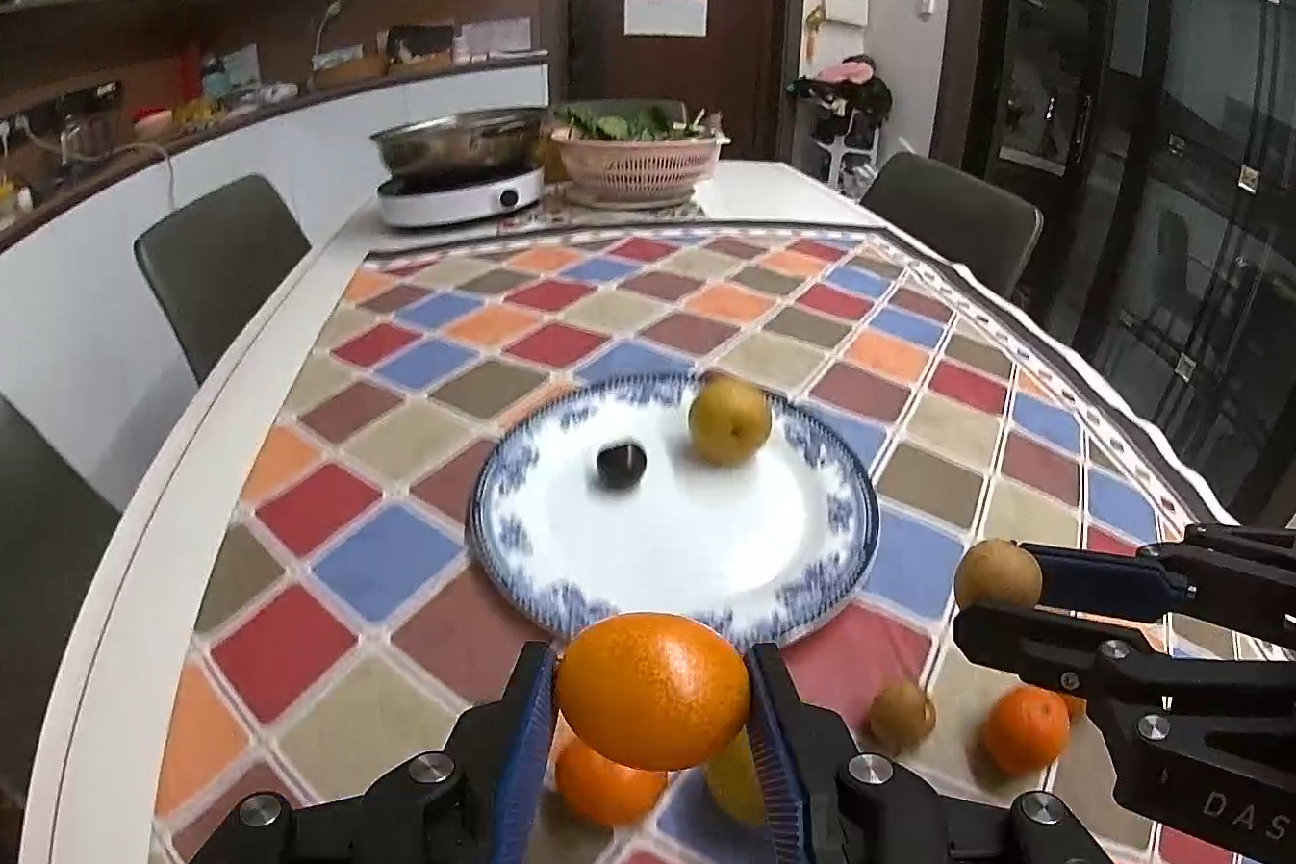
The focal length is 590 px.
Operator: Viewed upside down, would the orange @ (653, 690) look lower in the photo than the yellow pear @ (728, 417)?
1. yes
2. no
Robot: 2.
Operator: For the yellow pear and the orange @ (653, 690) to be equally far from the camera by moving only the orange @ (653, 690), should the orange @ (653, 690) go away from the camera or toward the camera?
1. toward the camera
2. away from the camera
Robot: 2.
